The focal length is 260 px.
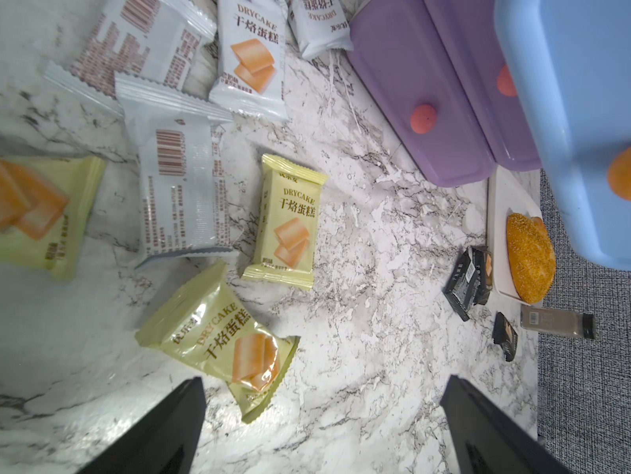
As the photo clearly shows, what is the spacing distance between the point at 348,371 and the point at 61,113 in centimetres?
24.2

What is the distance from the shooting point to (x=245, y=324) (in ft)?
0.481

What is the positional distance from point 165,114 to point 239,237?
75 millimetres

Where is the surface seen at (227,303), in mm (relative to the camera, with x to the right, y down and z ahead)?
(-48, 34, 144)

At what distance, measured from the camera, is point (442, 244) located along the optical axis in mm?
343

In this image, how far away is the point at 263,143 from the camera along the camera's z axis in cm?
19.1

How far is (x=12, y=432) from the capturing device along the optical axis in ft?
0.361

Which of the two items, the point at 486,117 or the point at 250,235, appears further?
the point at 486,117

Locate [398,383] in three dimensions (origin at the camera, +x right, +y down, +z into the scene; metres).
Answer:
(0.085, 0.141, 0.267)

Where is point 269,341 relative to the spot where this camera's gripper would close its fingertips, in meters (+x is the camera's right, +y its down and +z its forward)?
(-0.028, 0.005, 0.059)

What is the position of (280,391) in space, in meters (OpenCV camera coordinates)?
(-0.024, 0.103, 0.186)

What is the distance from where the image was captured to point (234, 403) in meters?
0.165

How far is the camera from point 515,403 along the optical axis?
48.0 cm

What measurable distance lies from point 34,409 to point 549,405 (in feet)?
2.851

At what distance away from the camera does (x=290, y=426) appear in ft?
0.620

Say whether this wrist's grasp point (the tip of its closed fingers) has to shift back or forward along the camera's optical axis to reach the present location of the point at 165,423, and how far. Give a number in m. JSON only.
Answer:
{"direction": "back", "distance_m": 0.023}

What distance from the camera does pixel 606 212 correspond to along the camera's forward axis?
141 millimetres

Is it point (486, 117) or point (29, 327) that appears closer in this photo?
point (29, 327)

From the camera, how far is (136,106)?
0.125m

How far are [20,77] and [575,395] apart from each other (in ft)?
3.032

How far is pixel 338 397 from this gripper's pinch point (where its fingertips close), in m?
0.144

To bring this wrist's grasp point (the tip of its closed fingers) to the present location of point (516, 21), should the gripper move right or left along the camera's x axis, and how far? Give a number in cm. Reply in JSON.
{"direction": "right", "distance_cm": 7.1}

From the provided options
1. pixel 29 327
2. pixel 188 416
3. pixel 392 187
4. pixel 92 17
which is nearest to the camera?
pixel 188 416

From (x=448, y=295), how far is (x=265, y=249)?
0.267m

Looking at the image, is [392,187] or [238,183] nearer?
[238,183]

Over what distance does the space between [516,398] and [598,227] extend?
49.1 centimetres

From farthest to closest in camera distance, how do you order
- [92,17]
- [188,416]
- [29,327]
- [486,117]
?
[486,117] > [92,17] > [29,327] > [188,416]
